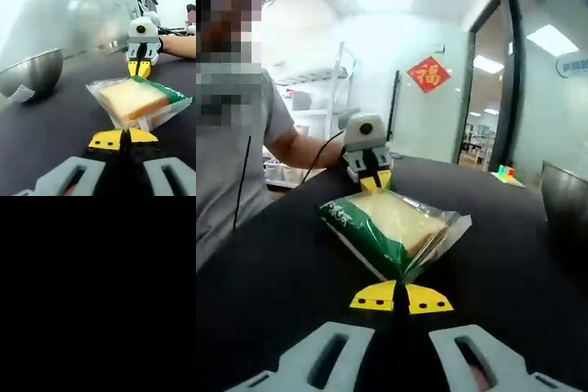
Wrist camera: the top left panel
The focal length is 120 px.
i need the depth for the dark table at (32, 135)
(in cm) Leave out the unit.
20.1
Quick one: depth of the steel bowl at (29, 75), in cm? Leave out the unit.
25.7
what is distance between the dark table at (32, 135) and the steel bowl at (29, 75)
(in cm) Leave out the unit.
14.0
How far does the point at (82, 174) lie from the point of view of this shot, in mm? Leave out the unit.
61
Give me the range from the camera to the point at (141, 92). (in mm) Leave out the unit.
159
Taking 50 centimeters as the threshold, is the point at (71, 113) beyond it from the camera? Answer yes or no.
No.
